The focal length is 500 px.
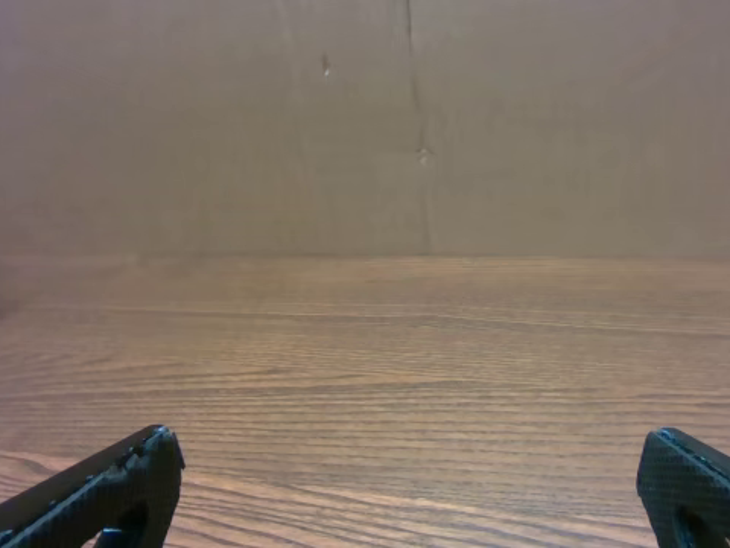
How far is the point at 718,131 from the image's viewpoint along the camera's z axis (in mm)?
484

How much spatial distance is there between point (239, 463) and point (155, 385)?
0.14m

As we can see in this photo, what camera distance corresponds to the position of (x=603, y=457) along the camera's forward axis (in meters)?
0.31

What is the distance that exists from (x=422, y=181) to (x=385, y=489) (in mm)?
380

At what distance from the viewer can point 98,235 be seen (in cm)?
77.1

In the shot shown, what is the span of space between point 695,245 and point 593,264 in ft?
0.39

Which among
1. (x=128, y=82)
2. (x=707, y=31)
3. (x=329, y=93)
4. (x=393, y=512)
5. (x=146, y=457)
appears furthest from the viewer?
(x=128, y=82)

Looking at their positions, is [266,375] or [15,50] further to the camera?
[15,50]

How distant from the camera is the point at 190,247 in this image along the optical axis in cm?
73.7

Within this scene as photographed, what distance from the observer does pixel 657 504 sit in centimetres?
8.5

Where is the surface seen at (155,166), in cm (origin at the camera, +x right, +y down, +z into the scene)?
(-27.8, -14.4, 68.6)

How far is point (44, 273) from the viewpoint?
2.448 ft

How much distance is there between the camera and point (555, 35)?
486 mm

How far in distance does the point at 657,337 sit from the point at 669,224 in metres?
0.19

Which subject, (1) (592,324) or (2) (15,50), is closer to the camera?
(1) (592,324)

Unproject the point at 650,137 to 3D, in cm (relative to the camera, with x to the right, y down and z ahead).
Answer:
(30.8, -14.7, 50.5)

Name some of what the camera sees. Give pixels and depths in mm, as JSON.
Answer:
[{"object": "brown cardboard wall", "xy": [414, 124], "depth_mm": 567}]

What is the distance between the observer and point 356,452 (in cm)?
34.9
